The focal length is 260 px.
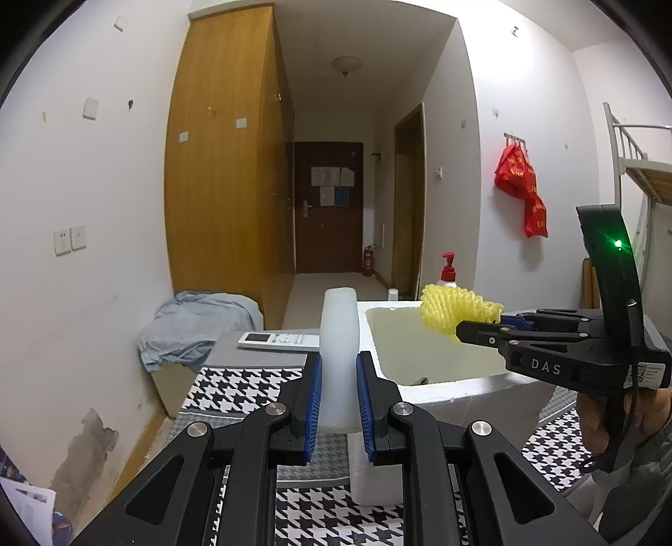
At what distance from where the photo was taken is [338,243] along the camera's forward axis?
3952 mm

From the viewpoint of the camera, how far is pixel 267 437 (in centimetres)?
6.6

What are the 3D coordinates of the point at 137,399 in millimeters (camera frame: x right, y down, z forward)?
(-963, 514, 888)

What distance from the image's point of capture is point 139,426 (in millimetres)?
841

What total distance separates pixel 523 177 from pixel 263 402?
165.2cm

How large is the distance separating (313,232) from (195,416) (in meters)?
3.72

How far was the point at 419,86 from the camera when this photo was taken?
5.726 feet

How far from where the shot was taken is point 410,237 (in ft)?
9.24

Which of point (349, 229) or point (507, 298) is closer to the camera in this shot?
point (507, 298)

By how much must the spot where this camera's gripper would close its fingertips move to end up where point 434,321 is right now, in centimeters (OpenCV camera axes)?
(8.0, -1.0, 7.3)

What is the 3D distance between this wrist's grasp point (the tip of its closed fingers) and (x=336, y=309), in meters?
0.04

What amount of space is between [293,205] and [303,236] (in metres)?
0.50

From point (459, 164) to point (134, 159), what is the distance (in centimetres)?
191.8

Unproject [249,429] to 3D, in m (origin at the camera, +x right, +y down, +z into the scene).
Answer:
(-0.027, 0.042, 0.068)

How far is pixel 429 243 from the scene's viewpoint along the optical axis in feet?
6.73

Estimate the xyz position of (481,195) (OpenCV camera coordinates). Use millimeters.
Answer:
(839, -570, 1274)

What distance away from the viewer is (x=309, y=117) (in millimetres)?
3283

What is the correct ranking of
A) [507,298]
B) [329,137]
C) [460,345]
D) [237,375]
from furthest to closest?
[329,137], [507,298], [237,375], [460,345]

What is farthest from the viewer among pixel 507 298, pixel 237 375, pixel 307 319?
pixel 307 319

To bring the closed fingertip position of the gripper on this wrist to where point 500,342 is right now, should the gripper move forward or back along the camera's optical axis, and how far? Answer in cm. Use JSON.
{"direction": "forward", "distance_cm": 2.1}

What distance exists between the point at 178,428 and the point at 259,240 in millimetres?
1265

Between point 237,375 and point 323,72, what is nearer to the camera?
point 237,375

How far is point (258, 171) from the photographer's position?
1280 mm

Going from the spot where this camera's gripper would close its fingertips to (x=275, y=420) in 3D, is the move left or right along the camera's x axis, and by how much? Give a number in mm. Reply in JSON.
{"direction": "left", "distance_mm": 20}

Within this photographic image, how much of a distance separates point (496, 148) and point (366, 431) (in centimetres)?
173.4

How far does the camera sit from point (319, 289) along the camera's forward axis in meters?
3.30

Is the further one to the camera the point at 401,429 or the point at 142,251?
the point at 142,251
